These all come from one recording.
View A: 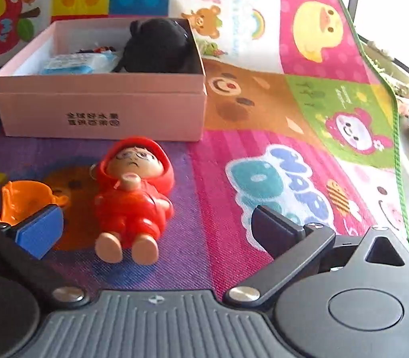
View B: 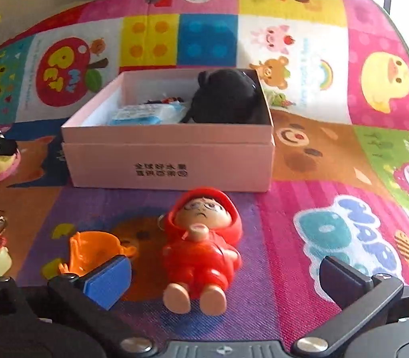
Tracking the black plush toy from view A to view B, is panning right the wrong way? No
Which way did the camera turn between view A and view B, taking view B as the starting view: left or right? Right
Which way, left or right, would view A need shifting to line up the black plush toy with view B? Right
